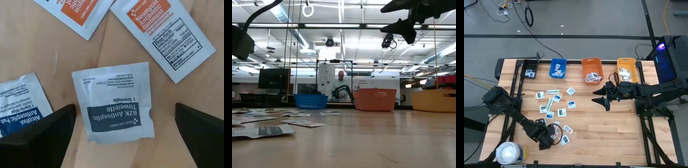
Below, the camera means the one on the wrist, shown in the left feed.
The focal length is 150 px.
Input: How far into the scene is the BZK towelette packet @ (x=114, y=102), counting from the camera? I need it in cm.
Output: 10.4 cm
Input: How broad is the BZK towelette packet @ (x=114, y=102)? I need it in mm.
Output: 49 mm
